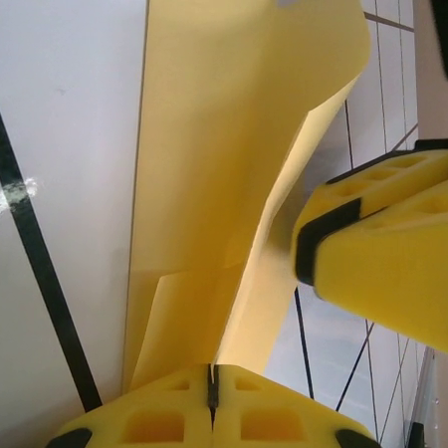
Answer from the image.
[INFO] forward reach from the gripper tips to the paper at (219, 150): 3.8 cm
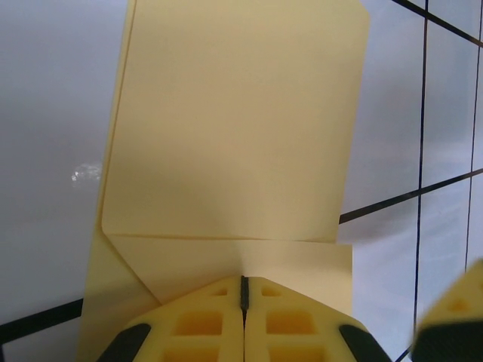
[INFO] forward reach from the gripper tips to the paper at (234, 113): 2.0 cm
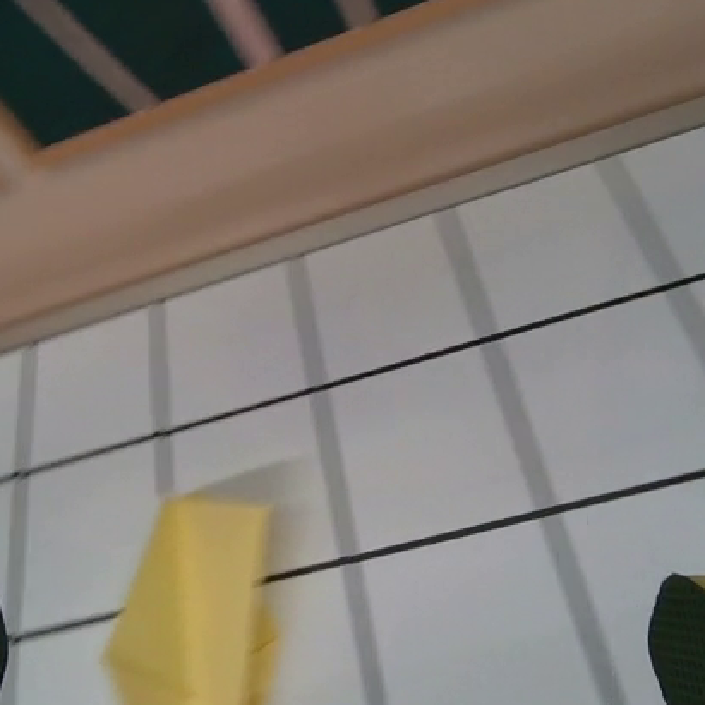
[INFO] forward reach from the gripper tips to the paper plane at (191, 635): 17.1 cm
